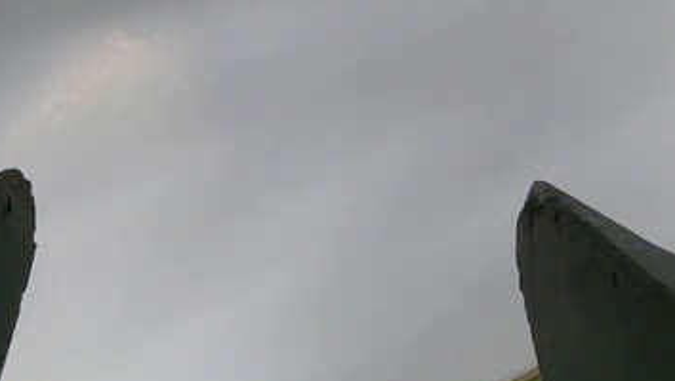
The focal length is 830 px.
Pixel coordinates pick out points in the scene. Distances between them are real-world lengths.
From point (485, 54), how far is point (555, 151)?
0.042 meters

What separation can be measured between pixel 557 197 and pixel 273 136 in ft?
0.383

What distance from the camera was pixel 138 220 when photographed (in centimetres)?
23.6

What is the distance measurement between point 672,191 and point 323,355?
0.411ft

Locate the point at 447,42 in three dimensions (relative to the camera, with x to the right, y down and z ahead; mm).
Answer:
(31, -42, 232)

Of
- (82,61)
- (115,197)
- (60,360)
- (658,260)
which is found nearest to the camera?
(658,260)

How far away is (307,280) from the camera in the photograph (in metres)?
0.259

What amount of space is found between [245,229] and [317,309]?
0.038 meters

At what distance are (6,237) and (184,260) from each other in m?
0.113

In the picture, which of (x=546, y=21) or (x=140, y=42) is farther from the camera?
(x=546, y=21)

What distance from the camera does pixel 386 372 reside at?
28.1 centimetres

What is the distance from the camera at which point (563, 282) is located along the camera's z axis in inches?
4.91

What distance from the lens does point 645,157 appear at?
0.868 ft

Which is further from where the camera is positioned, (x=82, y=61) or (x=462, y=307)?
(x=462, y=307)

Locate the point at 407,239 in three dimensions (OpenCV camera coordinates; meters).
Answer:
(0.021, 0.014, 0.260)

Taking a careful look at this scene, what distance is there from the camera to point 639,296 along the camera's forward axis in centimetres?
9.7

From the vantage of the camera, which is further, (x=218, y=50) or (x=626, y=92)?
(x=626, y=92)

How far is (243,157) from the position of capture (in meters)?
0.235

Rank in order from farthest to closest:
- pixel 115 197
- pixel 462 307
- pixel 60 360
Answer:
pixel 462 307 > pixel 60 360 > pixel 115 197

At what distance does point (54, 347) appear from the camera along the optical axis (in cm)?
24.8

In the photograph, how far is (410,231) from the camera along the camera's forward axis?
25.9cm

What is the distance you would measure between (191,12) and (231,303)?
3.68 inches

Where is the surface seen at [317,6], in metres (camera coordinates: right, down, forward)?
(-0.005, -0.050, 0.218)
